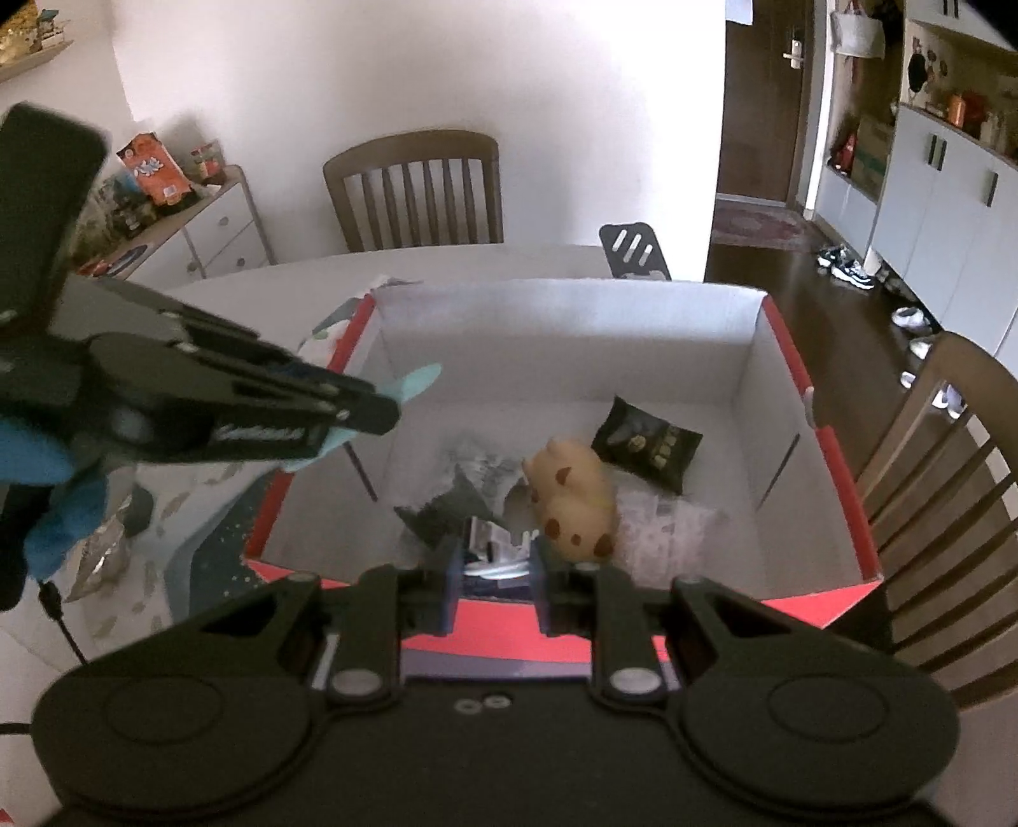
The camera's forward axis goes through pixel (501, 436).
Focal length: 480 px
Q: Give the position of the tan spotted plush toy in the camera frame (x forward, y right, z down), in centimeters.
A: [26.5, 4.4, 3.5]
